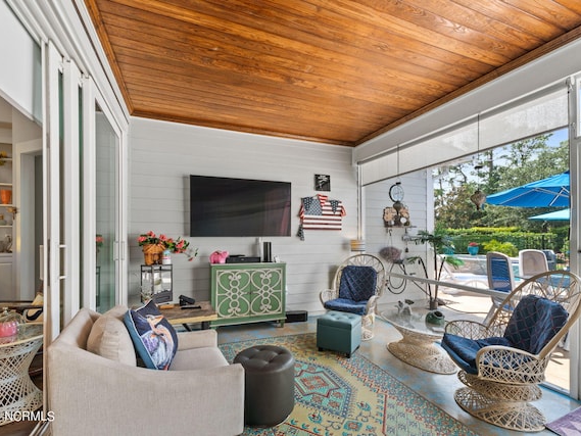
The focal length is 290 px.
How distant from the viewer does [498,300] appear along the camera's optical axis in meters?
3.36

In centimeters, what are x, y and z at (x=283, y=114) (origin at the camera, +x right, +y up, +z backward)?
(-10, 135, -386)

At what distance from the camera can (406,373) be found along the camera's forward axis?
2764mm

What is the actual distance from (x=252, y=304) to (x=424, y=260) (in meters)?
3.41

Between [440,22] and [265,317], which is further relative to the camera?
[265,317]

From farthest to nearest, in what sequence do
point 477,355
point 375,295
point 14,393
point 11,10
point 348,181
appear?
point 348,181
point 375,295
point 477,355
point 14,393
point 11,10

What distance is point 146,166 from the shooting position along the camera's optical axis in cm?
385

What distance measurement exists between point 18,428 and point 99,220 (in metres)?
1.43

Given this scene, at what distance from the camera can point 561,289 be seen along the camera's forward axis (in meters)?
2.33

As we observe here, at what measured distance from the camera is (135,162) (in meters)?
3.80

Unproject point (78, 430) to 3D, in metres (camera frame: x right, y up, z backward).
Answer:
(-0.98, -0.98, -1.35)

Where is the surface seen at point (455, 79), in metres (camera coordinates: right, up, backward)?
(1.64, 1.38, -2.93)

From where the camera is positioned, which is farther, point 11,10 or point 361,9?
point 361,9

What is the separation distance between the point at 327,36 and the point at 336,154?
108 inches

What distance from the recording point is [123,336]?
159cm

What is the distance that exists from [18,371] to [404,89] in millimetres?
3875

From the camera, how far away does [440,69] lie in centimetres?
275

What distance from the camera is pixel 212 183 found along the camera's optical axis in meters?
4.09

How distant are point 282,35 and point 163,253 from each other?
104 inches

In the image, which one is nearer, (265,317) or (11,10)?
(11,10)

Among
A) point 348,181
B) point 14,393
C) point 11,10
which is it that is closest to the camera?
point 11,10

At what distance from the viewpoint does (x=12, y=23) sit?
1.40 m

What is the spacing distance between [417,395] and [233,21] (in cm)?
322
